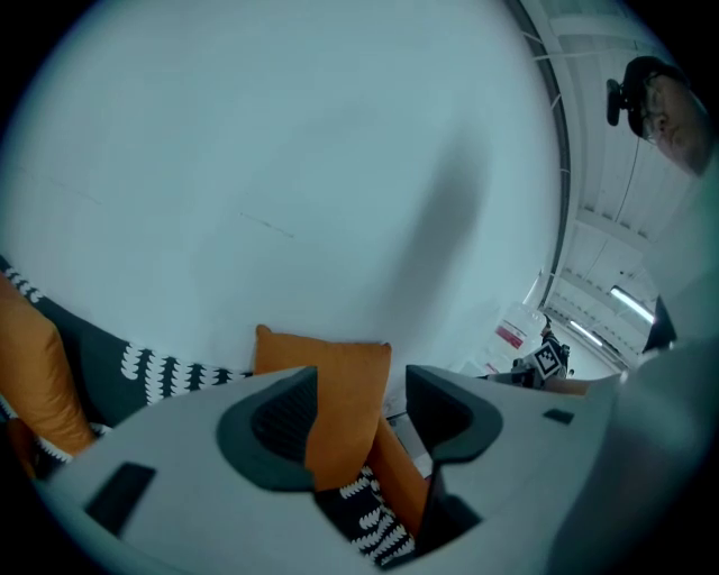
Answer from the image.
- Does point [408, 308] fall at a range of less than 30 in from the camera?
A: No
B: Yes
- B
- Find the distance between point [413, 301] and point [408, 308].
A: 2 in
B: 1 in
- B
- If I'm looking through this camera, how far away is point [384, 306]?
A: 18 in
B: 9 in
- A
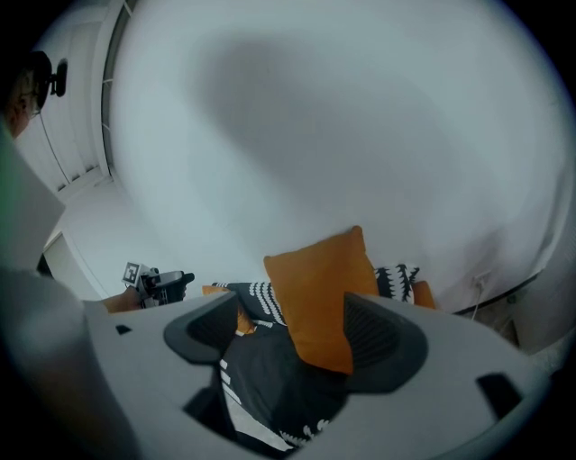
- Does point [324, 244] fall at a range of less than 8 in from the camera?
A: Yes
B: No
- B
- Find the distance between point [384, 239] and point [395, 189].
A: 5 in
B: 10 in
- A
- If I'm looking through this camera, how far away is point [354, 129]?
A: 3 in
B: 5 in
C: 8 in
D: 14 in
- C
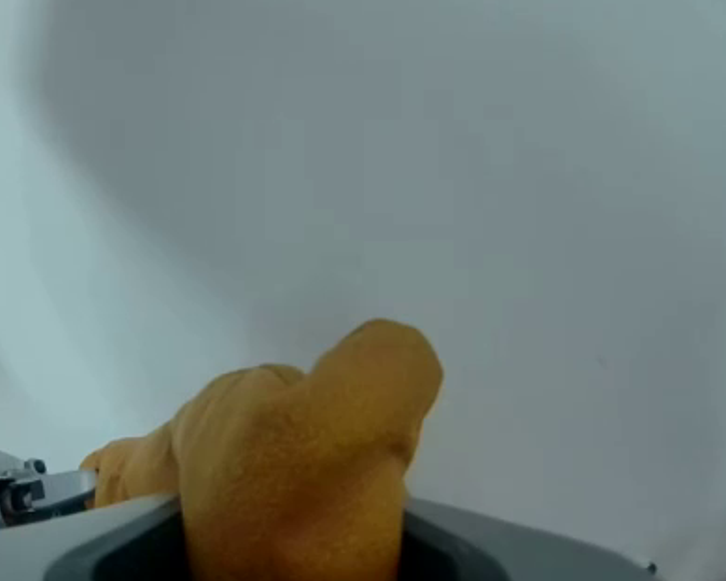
- Does point [308, 559] fall at a range of less than 4 in from the camera?
A: No
B: Yes
- B
- Find the distance between point [103, 542] and point [308, 559].
A: 2 in
B: 6 in
C: 9 in
D: 4 in
- A
- If I'm looking through this camera, how far away is point [195, 553] in inches? No need to be exact.
- 2 in
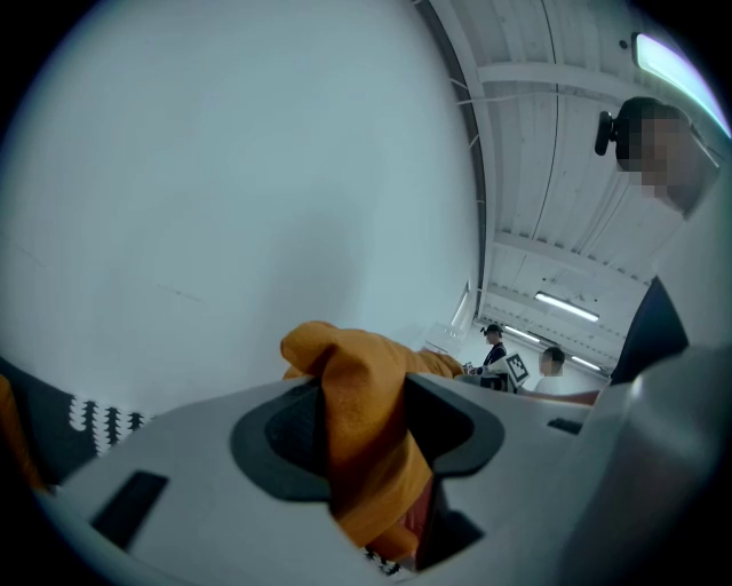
- Does point [496, 152] fall at a range of less than 20 in from the camera?
A: Yes
B: No
- B
- Find the distance between point [496, 152] and point [293, 293].
A: 107 in
B: 73 in
C: 231 in
D: 158 in
- B
- If I'm looking through this camera, how far away is point [368, 234]?
A: 23 in
B: 14 in
- A
